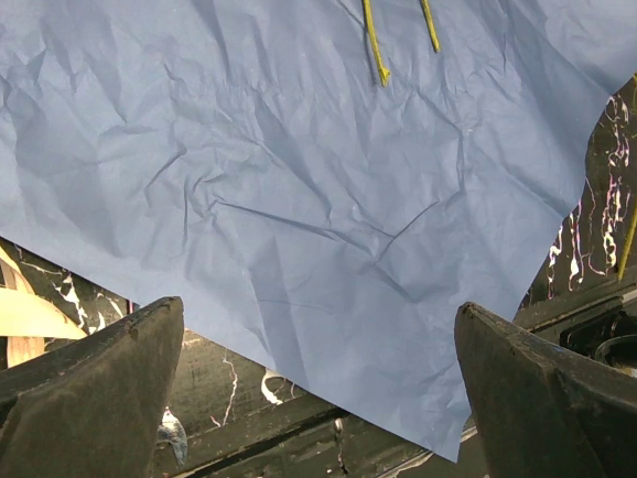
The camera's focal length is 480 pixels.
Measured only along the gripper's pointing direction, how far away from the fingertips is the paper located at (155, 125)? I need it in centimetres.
17.0 cm forward.
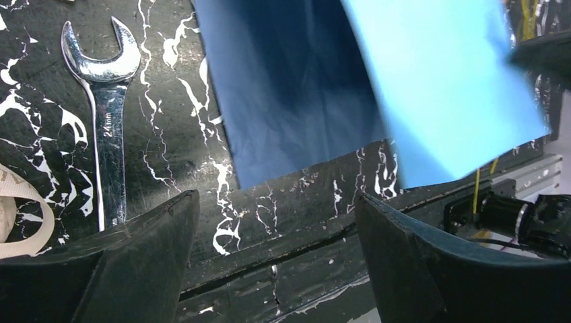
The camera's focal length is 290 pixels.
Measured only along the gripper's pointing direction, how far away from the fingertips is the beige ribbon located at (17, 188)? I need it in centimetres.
1.6 cm forward.
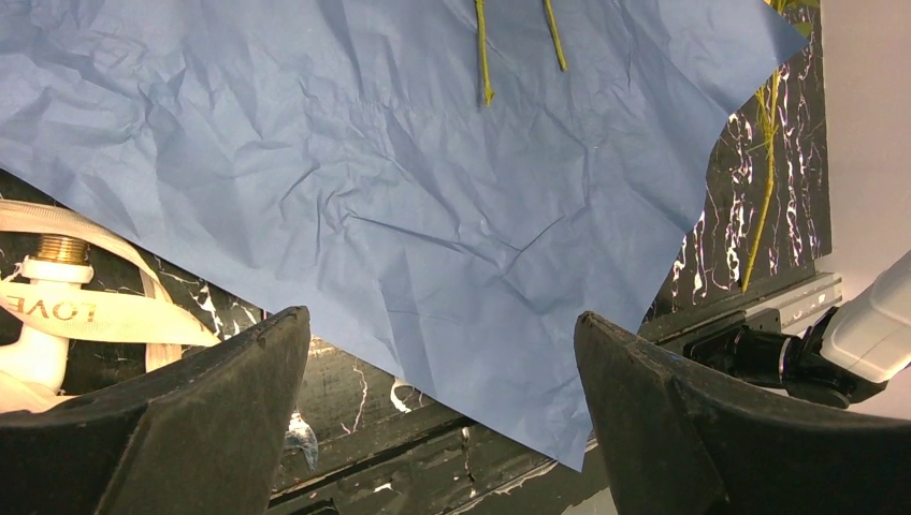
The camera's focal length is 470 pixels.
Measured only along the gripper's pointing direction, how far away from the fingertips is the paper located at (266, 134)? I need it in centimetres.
16.9 cm forward.
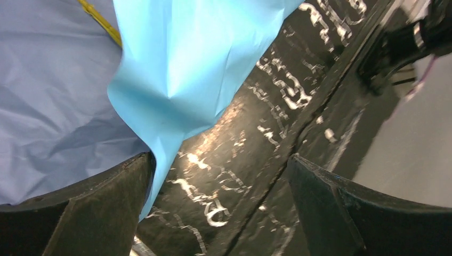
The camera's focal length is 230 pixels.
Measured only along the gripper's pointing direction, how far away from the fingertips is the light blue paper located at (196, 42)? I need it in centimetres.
6.8 cm forward.
